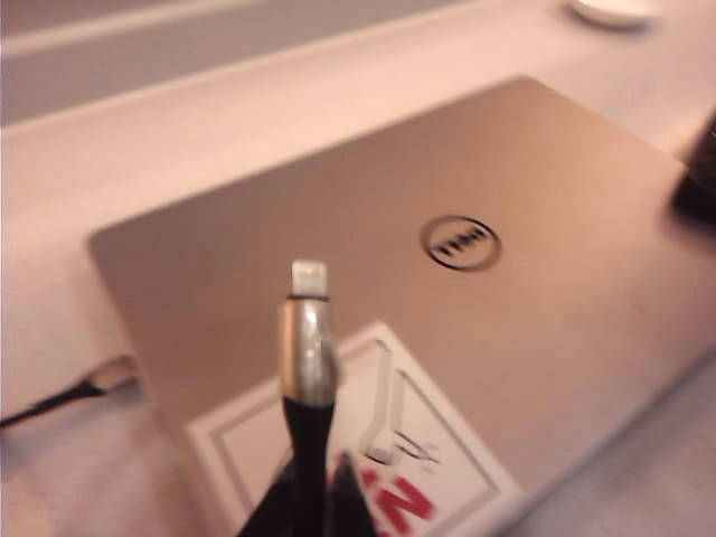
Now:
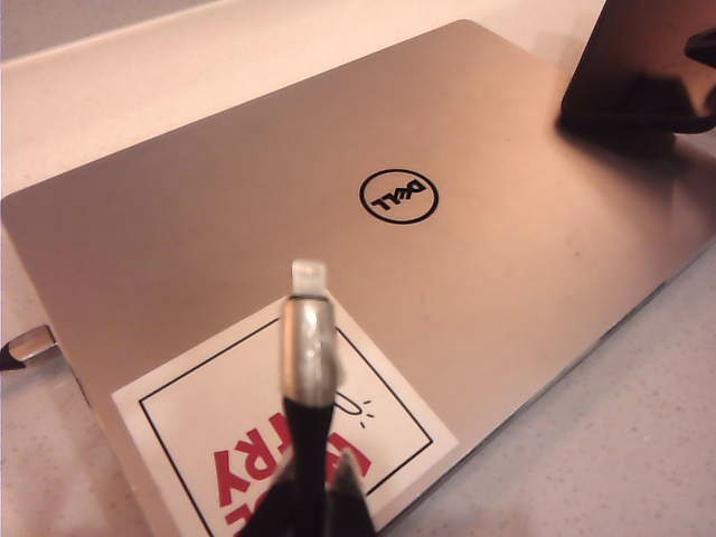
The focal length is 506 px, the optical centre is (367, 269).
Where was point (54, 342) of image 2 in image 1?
[131, 372]
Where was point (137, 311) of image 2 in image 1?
[211, 345]
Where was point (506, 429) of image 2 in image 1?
[570, 483]
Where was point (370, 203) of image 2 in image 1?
[431, 248]
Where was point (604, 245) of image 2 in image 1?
[669, 300]
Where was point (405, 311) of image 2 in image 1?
[468, 357]
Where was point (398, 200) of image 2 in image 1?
[459, 247]
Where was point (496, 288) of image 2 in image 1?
[559, 338]
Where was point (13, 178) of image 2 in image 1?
[95, 214]
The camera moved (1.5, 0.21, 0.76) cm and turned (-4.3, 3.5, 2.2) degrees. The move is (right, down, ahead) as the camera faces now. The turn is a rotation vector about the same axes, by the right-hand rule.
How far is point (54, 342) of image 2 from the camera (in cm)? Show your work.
Same point in image 1: (131, 372)
Lens distortion: small
With the camera's turn undone = (131, 372) rotated by (4.3, -3.5, -2.2) degrees = (99, 345)
Disparity in x = 99 − 54 = 45 px
Pixels from centre = 99 − 367 = -268 px
Depth = (focal length × move right − pixels from centre × move ahead) / disparity = (506 × 1.5 − (-268) × 0.76) / 45 = (759 − (-203.68)) / 45 = 962.68 / 45 = 21.4 cm
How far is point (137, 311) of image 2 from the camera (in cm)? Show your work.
Same point in image 1: (211, 345)
Lens distortion: small
With the camera's turn undone = (211, 345) rotated by (4.3, -3.5, -2.2) degrees = (180, 314)
Disparity in x = 180 − 137 = 43 px
Pixels from centre = 180 − 367 = -187 px
Depth = (focal length × move right − pixels from centre × move ahead) / disparity = (506 × 1.5 − (-187) × 0.76) / 43 = (759 − (-142.12)) / 43 = 901.12 / 43 = 21.0 cm
